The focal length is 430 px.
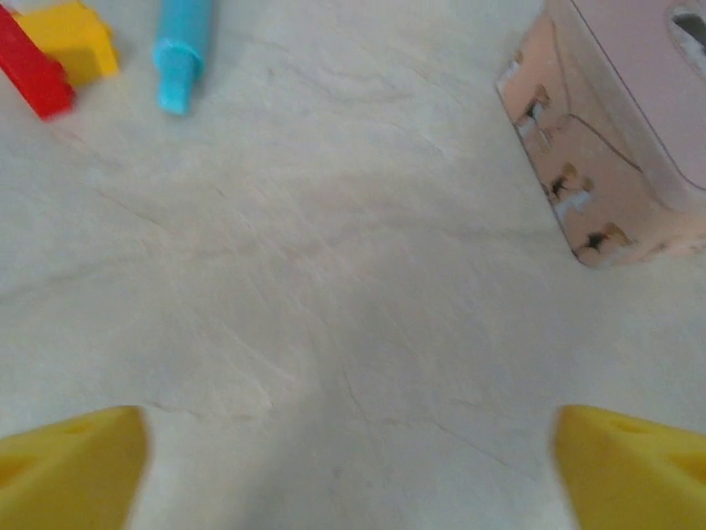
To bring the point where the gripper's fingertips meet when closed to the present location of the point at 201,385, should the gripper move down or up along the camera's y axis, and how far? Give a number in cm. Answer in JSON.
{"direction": "down", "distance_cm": 2.3}

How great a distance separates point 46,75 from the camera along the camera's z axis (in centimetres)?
23.9

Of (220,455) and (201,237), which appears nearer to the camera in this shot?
(220,455)

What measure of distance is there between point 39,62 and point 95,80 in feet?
0.120

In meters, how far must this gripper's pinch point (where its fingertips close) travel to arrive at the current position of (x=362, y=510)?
0.131

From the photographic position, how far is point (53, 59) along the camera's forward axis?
24.6 cm

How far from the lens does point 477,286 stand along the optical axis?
264 millimetres

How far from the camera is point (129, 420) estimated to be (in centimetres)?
8.8

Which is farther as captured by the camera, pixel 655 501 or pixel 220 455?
pixel 220 455

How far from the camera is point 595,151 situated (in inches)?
10.31

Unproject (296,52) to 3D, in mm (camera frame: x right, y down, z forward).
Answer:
(-38, -160, 322)

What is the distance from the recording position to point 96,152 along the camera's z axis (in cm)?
25.3

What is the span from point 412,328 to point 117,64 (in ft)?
0.825

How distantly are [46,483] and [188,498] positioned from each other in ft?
0.470

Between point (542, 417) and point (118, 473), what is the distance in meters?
0.218

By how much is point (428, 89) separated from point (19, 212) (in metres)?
0.281

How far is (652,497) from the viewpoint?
66 millimetres

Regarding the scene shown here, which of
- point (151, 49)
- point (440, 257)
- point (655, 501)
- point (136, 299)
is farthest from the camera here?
point (151, 49)

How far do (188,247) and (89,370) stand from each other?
77 millimetres

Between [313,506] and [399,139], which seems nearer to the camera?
[313,506]

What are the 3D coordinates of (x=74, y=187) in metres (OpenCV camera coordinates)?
(-0.153, -0.045, 0.241)

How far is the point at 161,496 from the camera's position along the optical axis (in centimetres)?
18.6

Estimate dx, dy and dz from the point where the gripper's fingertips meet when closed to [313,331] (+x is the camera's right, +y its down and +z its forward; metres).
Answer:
(-0.018, 0.000, 0.139)

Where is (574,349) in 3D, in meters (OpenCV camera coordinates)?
(0.136, 0.050, 0.257)

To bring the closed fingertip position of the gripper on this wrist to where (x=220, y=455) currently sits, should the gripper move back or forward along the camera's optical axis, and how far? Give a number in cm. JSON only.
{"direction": "forward", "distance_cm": 10.5}

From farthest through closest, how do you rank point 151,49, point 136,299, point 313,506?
point 151,49, point 136,299, point 313,506

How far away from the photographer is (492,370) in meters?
0.241
